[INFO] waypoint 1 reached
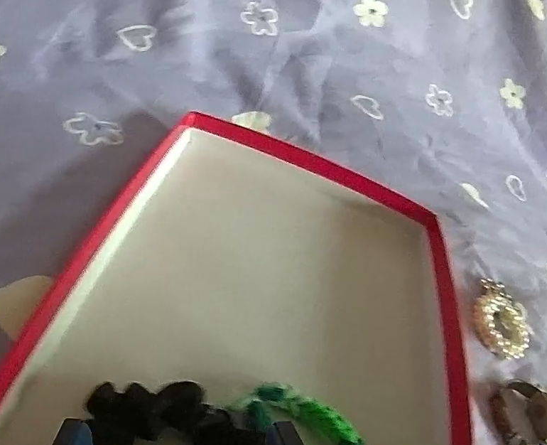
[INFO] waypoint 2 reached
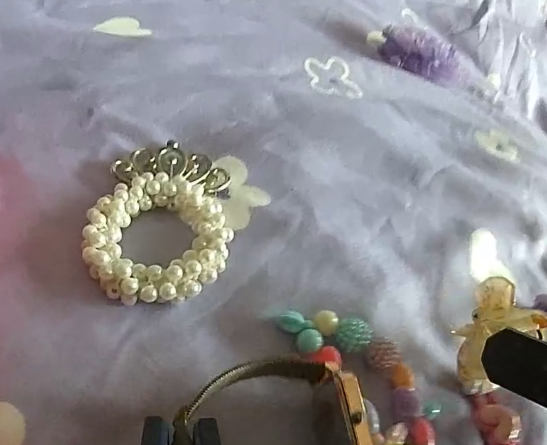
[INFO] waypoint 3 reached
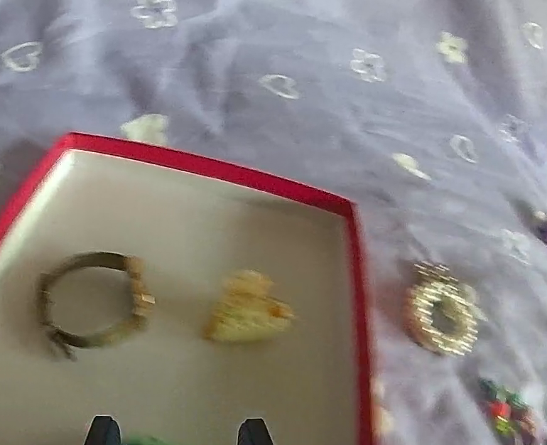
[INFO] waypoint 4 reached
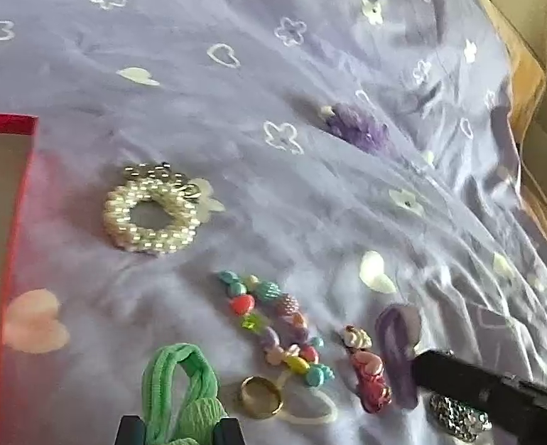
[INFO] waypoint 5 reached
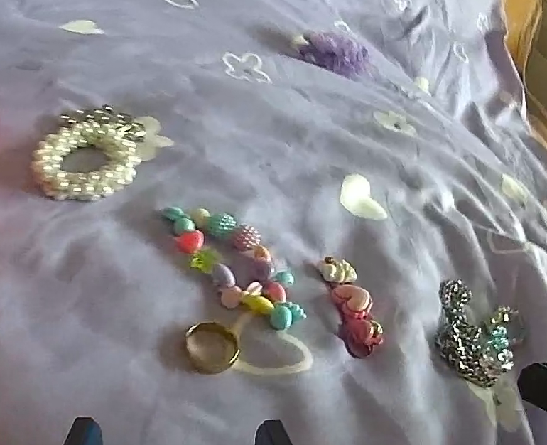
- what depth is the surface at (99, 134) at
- 24 centimetres
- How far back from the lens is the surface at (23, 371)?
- 13 centimetres
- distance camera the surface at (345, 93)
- 41 centimetres
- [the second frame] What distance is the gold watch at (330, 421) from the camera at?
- 12 centimetres
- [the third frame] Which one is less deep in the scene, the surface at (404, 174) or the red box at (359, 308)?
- the red box at (359, 308)
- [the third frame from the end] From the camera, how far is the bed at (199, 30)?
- 42 centimetres
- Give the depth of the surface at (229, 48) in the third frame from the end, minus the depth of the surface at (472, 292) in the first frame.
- 9 centimetres
